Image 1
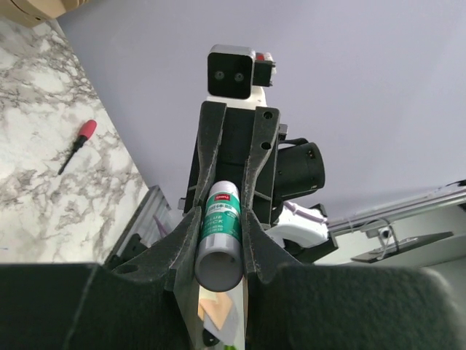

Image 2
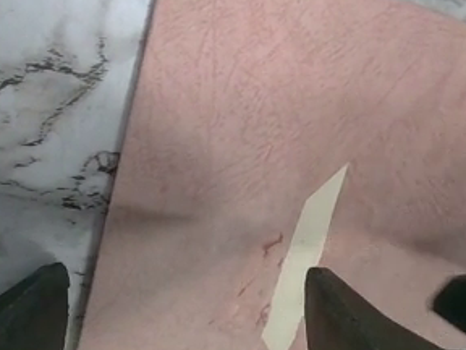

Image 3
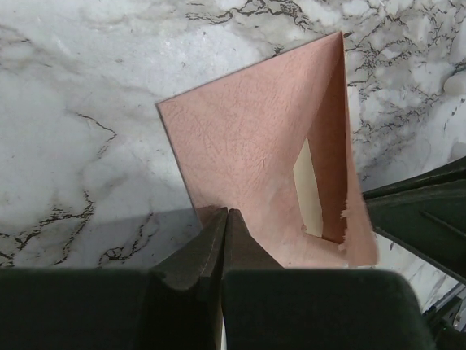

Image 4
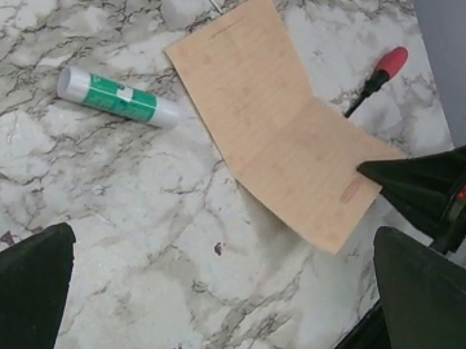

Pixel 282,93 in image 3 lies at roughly 15.4 cm from the camera.
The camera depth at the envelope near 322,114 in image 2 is 17.7 cm.
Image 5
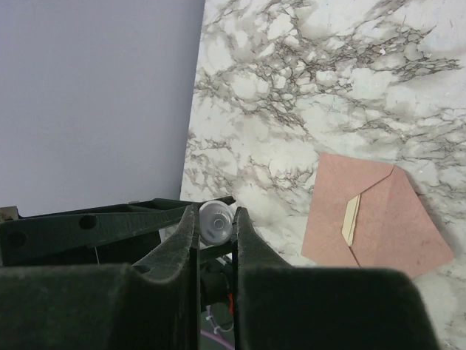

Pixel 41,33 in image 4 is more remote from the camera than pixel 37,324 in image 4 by 18.5 cm.
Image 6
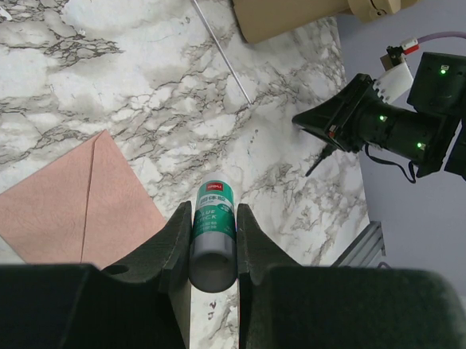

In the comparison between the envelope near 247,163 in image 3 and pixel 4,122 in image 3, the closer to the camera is pixel 4,122 in image 3.
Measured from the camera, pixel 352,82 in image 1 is 69.6 cm away.
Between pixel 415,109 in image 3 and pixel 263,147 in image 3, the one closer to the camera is pixel 263,147 in image 3.
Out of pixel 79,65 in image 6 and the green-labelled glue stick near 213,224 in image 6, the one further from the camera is pixel 79,65 in image 6.
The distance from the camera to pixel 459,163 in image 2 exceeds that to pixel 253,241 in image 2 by 4.0 cm.
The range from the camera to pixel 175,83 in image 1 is 71.7 cm.
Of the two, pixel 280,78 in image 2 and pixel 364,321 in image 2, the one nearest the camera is pixel 364,321 in image 2.
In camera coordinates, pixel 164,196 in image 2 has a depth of 15.8 cm.
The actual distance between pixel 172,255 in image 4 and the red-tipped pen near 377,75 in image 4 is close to 33.5 cm.
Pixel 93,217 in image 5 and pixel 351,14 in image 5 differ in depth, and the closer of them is pixel 93,217 in image 5.
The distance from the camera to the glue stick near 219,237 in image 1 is 10.4 cm.
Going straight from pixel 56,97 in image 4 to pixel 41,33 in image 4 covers 4.0 cm.
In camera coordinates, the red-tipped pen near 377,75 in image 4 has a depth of 56.0 cm.
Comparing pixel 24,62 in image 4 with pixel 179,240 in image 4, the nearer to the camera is pixel 24,62 in image 4.
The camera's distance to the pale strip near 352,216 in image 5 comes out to 39.5 cm.
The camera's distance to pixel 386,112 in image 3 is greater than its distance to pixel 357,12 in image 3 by 4.7 cm.
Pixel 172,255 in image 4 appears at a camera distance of 35.2 cm.
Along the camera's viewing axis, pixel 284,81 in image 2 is 16.5 cm out.
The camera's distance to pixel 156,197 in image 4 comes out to 35.0 cm.
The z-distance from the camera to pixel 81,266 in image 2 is 15.3 cm.
